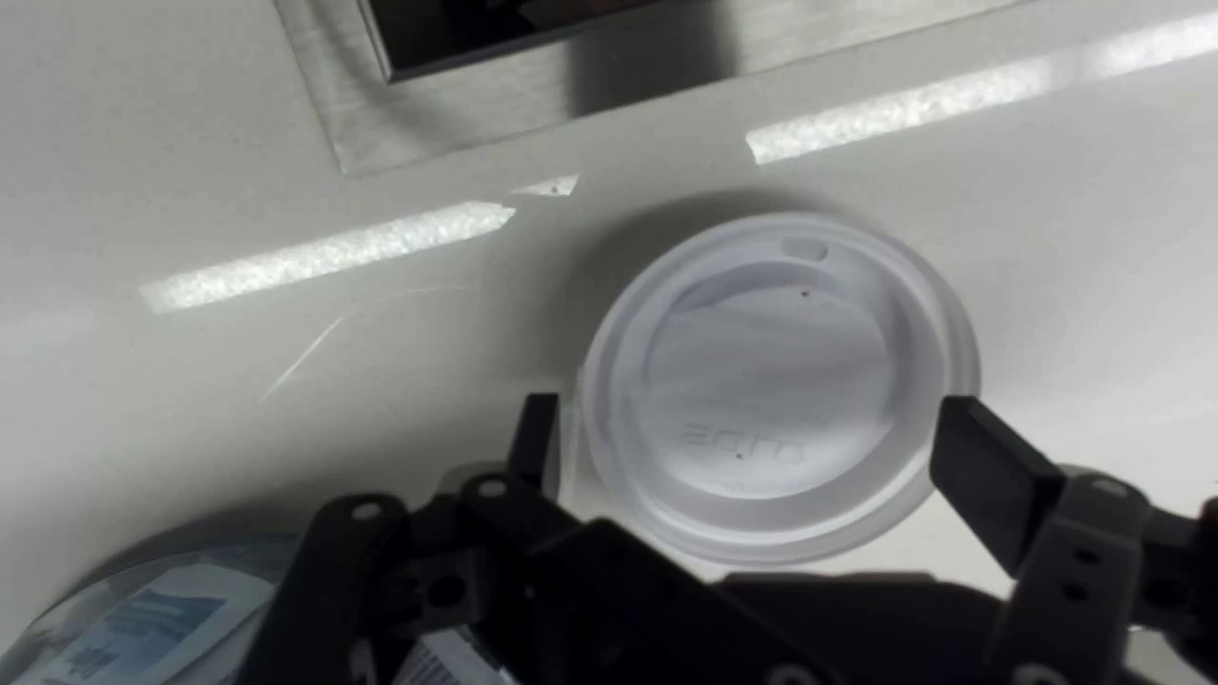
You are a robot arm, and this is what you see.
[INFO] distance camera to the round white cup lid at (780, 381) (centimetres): 16.4
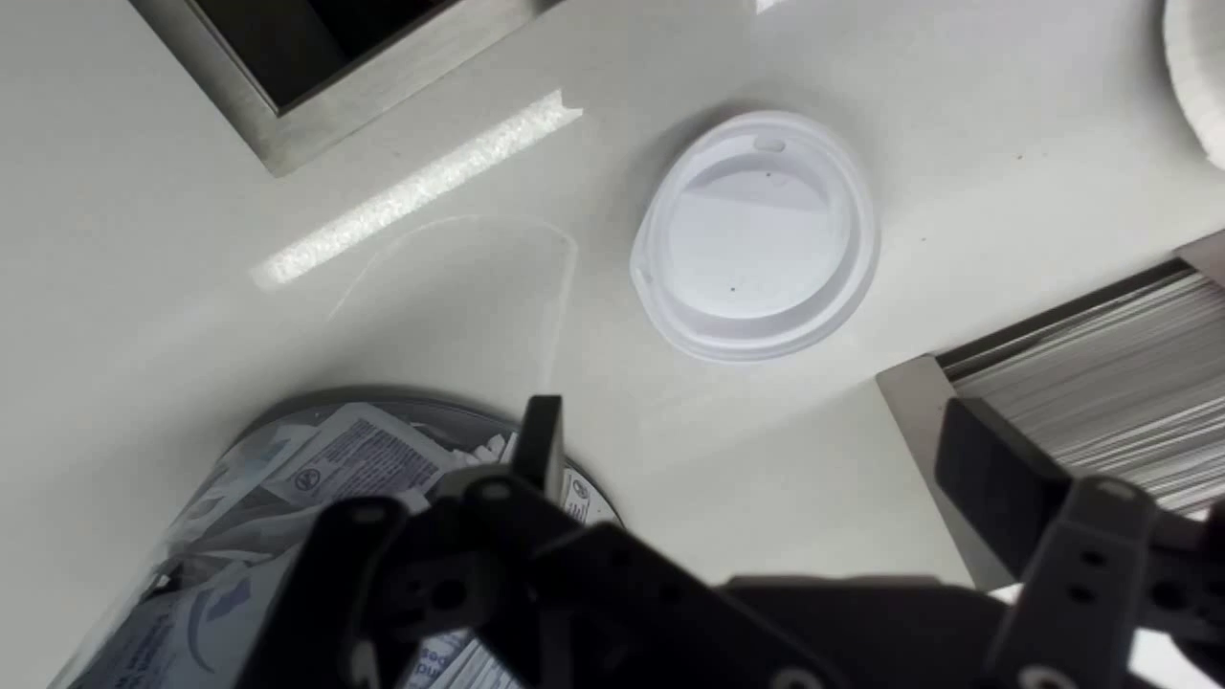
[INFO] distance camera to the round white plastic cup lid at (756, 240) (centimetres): 26.5
